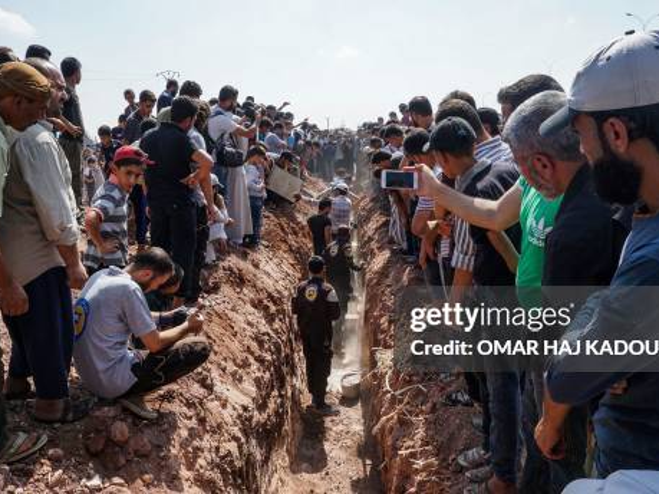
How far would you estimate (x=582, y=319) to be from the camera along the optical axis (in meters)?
2.03

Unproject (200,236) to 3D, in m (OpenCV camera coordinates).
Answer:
(-1.61, -0.13, 7.33)

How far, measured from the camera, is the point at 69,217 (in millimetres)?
3583

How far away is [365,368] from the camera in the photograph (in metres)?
11.9

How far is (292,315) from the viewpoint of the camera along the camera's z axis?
421 inches

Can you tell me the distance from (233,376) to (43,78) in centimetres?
389

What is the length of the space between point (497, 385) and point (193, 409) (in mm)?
2638

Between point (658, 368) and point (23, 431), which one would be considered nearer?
point (658, 368)

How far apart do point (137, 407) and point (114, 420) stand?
0.78ft

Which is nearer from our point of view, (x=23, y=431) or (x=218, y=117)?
(x=23, y=431)

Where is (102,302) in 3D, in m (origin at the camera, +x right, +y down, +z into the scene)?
(-1.62, 0.40, 4.19)

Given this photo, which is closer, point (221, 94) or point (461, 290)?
point (461, 290)

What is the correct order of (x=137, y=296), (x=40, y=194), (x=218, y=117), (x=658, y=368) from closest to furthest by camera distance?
(x=658, y=368) → (x=40, y=194) → (x=137, y=296) → (x=218, y=117)

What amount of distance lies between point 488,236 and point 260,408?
13.3ft

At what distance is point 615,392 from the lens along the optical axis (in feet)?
6.49

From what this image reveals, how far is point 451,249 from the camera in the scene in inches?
204

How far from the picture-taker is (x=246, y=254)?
9.90 metres

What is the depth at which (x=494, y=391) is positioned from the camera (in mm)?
3770

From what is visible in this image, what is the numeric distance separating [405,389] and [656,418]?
4786 millimetres

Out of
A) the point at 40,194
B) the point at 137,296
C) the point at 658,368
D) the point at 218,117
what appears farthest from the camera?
the point at 218,117

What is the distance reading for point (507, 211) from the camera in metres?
3.37

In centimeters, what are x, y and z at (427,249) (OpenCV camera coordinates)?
(98, 2, 599)

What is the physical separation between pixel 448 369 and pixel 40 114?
4.60 metres
